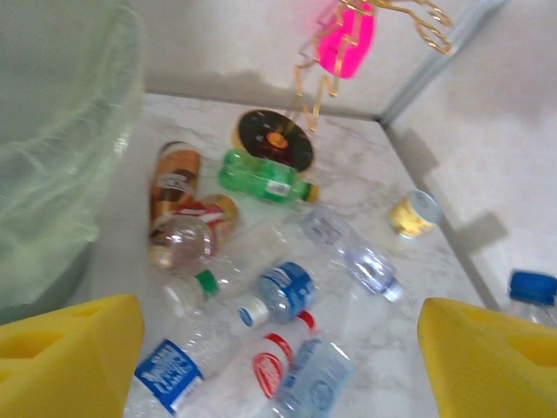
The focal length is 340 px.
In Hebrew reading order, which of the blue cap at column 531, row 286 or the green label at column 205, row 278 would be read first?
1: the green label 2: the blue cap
2
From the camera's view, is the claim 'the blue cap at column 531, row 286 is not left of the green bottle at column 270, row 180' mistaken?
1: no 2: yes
1
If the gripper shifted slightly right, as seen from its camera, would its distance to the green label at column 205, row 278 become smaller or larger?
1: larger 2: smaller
1
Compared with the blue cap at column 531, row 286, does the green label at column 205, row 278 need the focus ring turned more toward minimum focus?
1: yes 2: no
2
